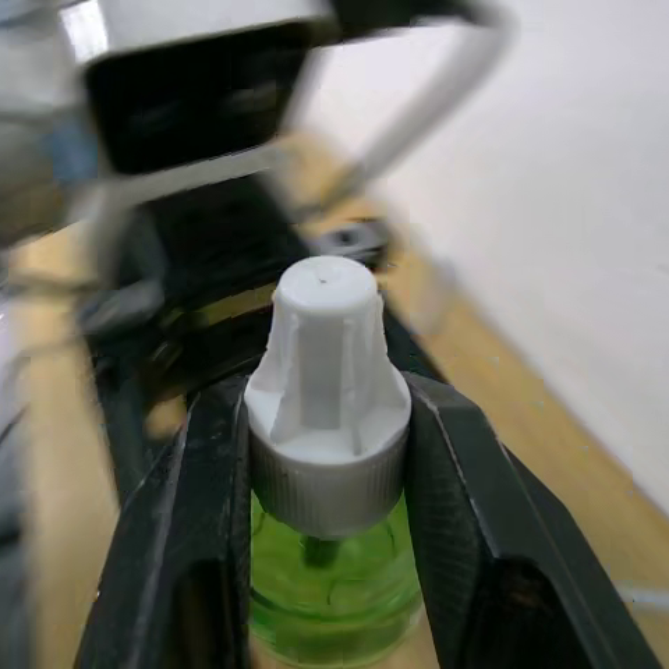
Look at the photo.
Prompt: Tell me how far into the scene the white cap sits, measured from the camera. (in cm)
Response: 7.8 cm.

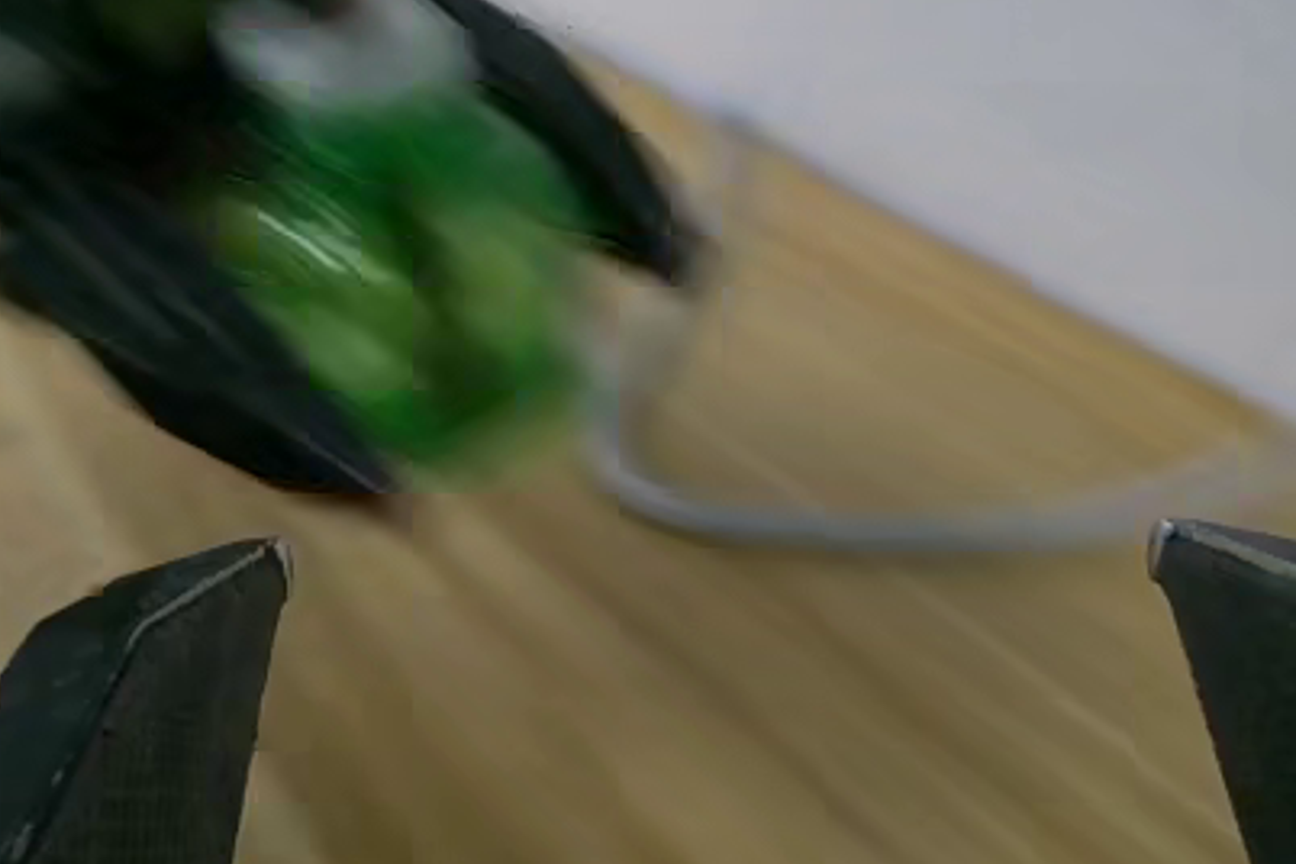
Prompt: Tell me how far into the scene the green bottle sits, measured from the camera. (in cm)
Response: 15.9 cm.

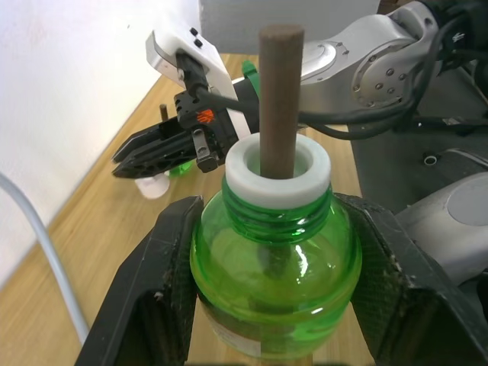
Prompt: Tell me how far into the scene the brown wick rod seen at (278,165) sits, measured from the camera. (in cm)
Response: 6.4 cm.

